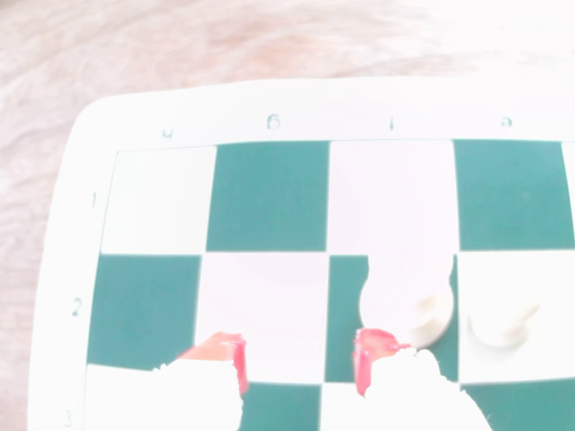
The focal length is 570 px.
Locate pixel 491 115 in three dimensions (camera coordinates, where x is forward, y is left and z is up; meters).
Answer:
(0.169, -0.065, 0.033)

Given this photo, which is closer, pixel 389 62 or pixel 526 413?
pixel 526 413

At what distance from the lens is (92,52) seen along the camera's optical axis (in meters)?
0.215

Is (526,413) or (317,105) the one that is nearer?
(526,413)

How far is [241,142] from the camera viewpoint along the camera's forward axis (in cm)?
18.2

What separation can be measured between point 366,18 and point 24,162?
0.467 ft

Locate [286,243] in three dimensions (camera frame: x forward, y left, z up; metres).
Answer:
(0.166, 0.000, -0.008)

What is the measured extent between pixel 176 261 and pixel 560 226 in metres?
0.117

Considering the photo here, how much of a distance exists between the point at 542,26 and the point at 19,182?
0.683 feet

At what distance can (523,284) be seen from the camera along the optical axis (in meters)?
0.147

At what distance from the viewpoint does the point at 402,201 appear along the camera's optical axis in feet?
0.537

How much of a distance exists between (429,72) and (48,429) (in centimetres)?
17.5

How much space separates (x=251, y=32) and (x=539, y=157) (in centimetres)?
11.3

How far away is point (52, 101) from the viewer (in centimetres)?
20.9

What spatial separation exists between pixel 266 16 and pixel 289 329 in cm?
11.8

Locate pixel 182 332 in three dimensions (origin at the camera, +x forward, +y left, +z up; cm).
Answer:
(16.1, 3.1, -3.5)

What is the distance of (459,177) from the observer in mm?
163

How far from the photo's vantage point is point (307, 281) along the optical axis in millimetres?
160

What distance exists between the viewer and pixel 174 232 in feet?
0.572

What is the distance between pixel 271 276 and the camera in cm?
16.3
